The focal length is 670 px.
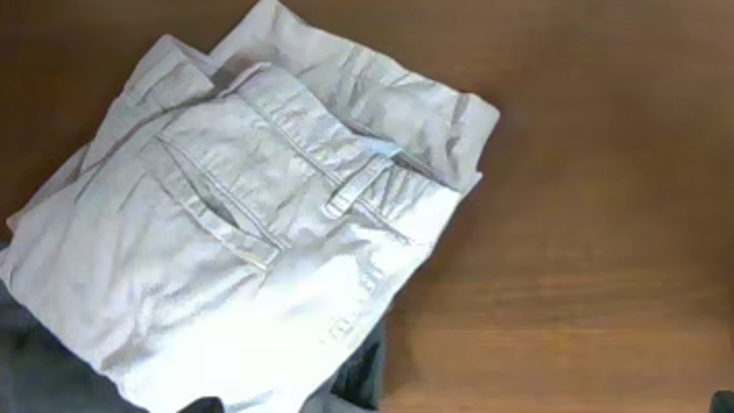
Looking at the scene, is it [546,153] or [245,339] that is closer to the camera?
[245,339]

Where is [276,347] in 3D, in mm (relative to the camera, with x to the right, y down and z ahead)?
(-54, 87, 428)

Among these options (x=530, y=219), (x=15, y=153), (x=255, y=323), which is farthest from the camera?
(x=15, y=153)

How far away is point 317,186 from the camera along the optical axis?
458mm

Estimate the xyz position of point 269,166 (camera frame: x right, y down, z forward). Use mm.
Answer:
(-63, -27, 468)

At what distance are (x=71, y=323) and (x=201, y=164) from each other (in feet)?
0.449

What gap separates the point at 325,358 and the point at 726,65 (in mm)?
344

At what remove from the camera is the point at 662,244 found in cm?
43.5

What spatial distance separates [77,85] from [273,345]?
362 mm

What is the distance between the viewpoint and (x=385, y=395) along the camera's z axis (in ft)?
1.581

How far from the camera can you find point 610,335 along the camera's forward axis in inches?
17.10

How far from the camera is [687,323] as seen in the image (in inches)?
16.46

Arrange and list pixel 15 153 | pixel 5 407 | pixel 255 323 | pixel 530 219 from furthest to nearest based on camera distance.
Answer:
pixel 15 153, pixel 5 407, pixel 530 219, pixel 255 323

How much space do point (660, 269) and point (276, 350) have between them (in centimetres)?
25.7

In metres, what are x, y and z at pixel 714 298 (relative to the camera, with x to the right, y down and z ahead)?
(0.229, 0.061, 0.415)

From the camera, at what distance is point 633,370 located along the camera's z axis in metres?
0.424

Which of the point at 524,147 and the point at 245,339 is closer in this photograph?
the point at 245,339

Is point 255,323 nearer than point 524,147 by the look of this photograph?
Yes

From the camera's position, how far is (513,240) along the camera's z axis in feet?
1.556

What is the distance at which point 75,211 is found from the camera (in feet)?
1.611

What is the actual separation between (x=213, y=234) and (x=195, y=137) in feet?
0.258

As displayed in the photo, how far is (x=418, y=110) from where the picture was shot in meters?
0.508

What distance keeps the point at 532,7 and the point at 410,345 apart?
0.276 meters
